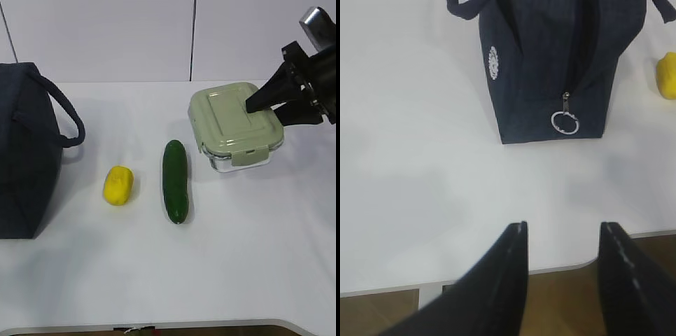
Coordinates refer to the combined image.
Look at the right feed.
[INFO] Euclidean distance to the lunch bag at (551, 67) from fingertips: 225 millimeters
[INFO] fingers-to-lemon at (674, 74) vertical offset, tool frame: 14 millimeters up
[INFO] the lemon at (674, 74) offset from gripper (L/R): 147 millimeters right
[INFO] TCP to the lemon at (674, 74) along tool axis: 359 millimeters
